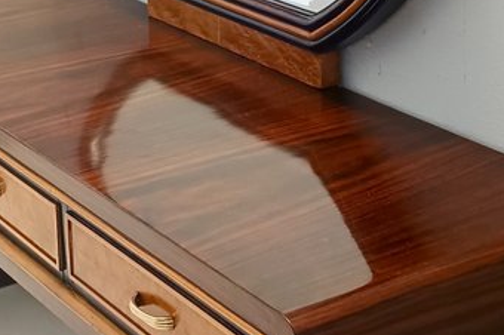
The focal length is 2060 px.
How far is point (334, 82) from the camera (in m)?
2.612
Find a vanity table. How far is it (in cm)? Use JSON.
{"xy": [245, 137], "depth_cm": 243.6}
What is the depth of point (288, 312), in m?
2.008
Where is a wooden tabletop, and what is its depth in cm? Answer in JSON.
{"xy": [209, 138], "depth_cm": 243.4}
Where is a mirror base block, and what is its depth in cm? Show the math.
Location: (246, 40)
Endpoints: (147, 2), (337, 77)
Span in pixels = sqrt((337 - 147)**2 + (77 - 2)**2) = 204 px
True span ~ 27.1 cm
Distance = focal length * true span / span in pixels = 2060 * 27.1 / 204 = 273.7 cm
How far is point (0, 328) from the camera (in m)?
3.355
